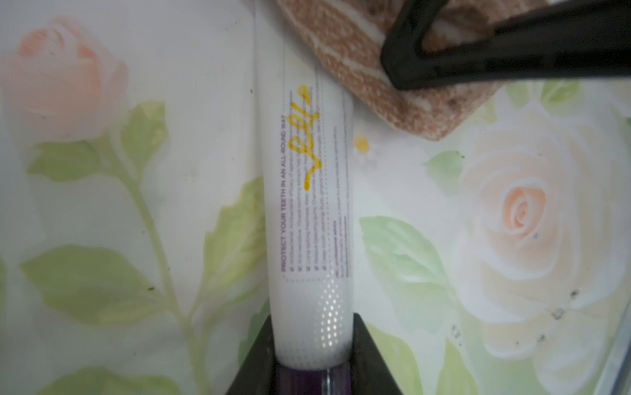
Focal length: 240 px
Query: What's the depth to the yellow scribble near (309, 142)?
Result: 95 millimetres
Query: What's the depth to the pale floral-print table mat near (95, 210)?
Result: 93 millimetres
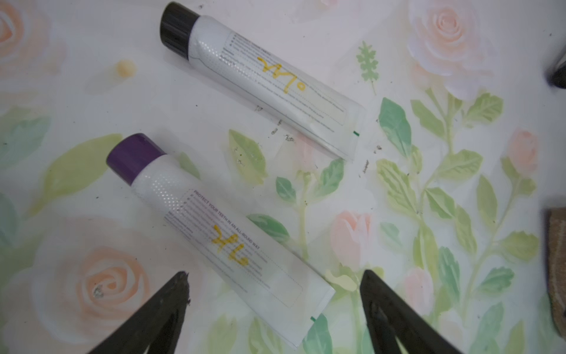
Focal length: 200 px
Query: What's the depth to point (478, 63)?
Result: 204 millimetres
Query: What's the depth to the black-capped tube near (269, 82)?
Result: 141 millimetres
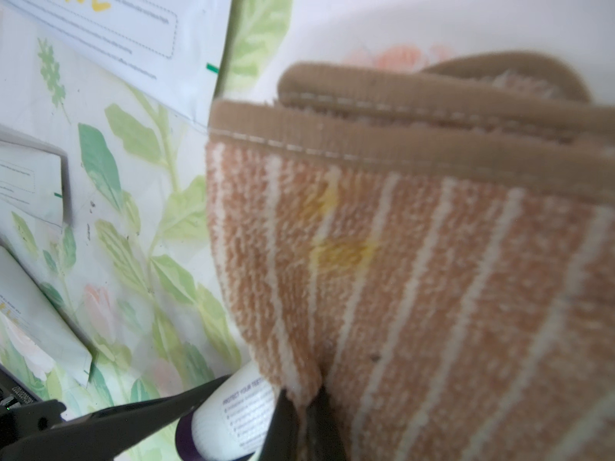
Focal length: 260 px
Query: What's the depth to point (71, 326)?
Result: 214 millimetres
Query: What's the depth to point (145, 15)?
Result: 104 millimetres
